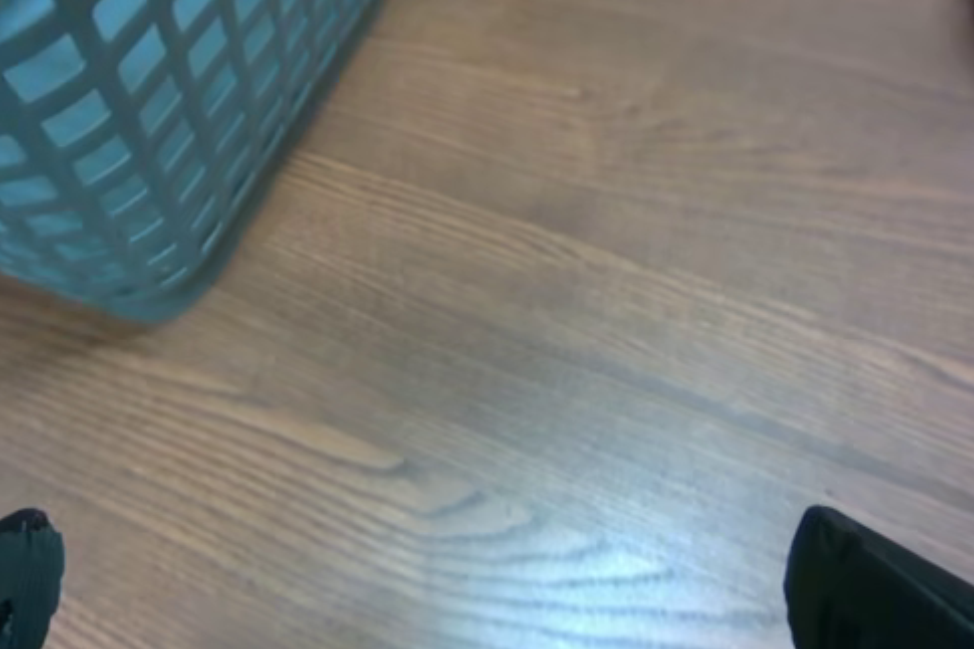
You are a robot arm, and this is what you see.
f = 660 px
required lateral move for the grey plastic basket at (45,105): Left.
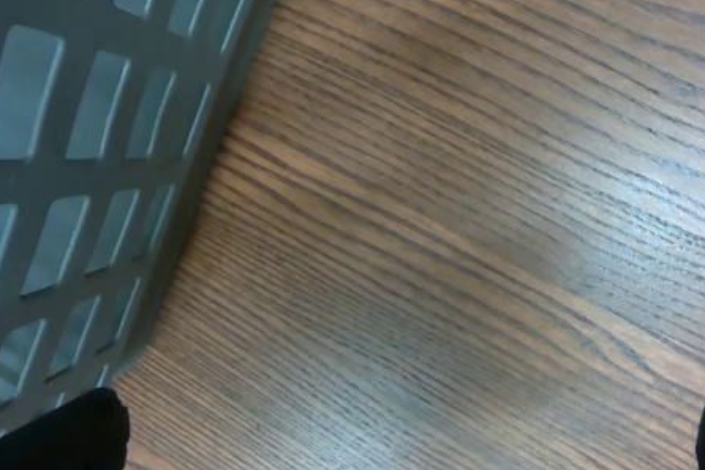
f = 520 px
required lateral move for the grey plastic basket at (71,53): Left.
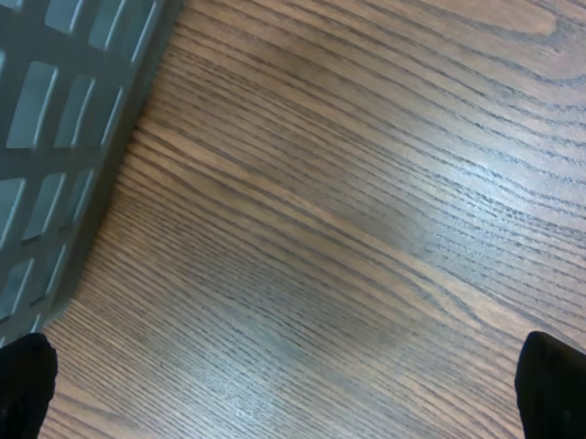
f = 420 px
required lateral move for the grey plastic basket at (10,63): Left.
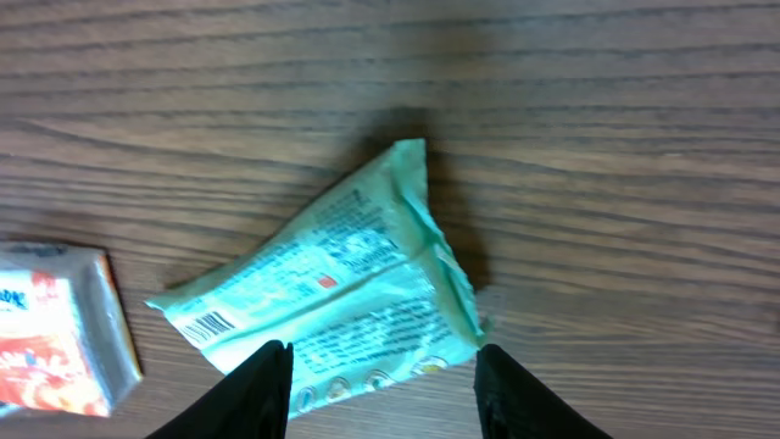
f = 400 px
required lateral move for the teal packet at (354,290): Left.
